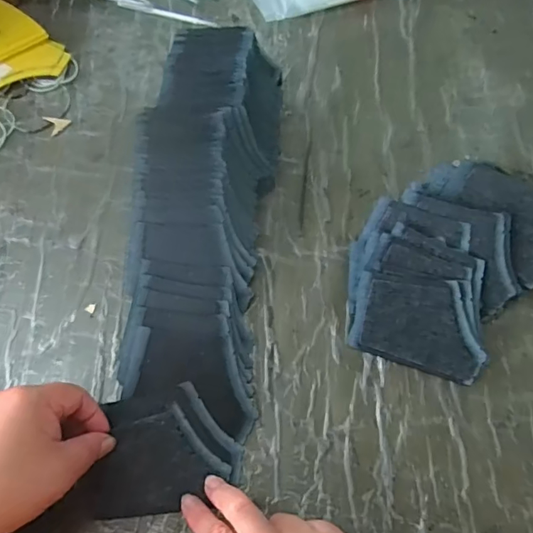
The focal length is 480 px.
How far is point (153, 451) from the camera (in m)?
0.353
